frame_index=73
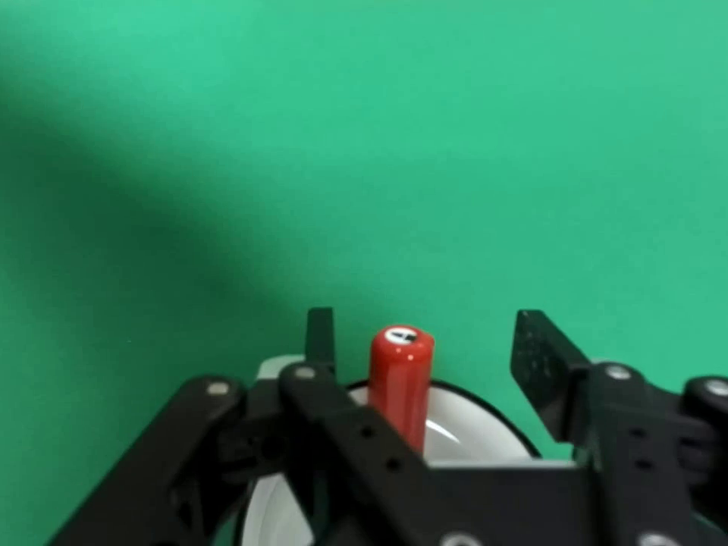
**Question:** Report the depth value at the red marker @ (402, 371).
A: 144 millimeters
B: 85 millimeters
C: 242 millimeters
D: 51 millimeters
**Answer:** A

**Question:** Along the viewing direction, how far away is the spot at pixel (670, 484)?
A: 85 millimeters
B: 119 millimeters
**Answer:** A

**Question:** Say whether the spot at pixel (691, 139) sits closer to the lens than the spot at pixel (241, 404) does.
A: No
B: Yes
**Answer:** A

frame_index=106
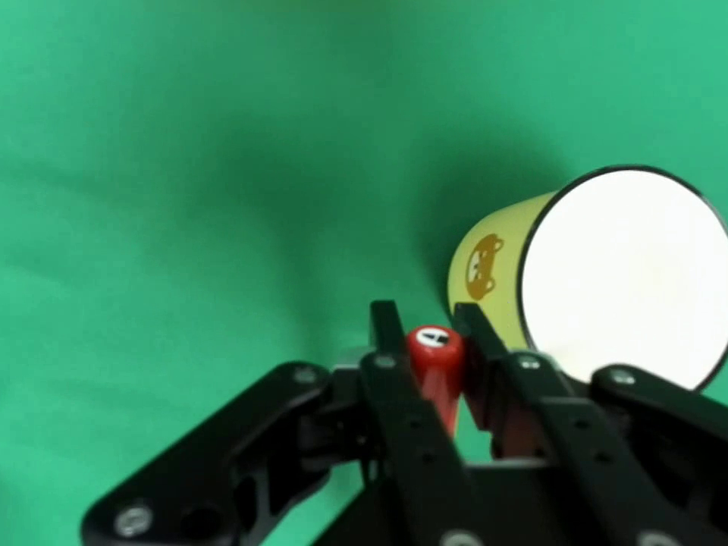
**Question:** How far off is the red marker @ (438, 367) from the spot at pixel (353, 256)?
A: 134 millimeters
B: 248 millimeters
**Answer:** A

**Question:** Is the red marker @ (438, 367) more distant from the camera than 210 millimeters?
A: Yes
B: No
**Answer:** B

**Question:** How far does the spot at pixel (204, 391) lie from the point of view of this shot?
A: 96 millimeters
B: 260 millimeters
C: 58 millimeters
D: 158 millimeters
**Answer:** B

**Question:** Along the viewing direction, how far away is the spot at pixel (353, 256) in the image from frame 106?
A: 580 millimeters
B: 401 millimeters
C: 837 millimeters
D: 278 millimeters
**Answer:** D

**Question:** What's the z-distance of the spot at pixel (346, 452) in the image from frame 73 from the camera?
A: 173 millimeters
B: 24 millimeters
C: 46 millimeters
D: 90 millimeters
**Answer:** D

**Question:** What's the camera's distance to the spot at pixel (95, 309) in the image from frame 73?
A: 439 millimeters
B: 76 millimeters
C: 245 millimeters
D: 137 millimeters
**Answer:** C

